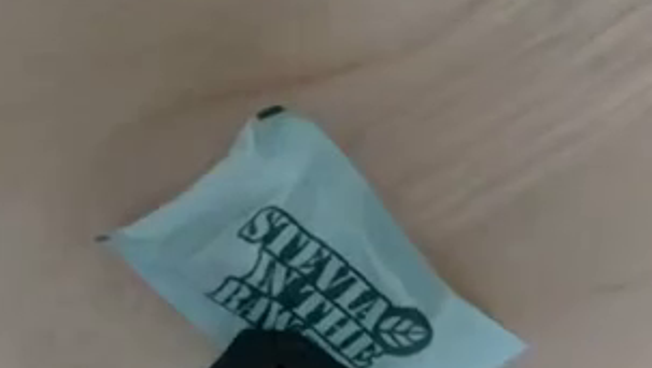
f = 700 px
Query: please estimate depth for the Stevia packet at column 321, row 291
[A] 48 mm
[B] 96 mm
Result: [B]
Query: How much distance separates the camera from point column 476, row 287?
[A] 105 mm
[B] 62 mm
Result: [A]
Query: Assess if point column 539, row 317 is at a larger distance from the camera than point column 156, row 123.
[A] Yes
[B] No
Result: [A]
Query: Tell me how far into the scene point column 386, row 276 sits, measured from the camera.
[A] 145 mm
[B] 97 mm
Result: [B]
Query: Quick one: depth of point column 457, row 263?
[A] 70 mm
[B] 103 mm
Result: [B]
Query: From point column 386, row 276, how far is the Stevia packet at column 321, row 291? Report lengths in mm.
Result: 9 mm
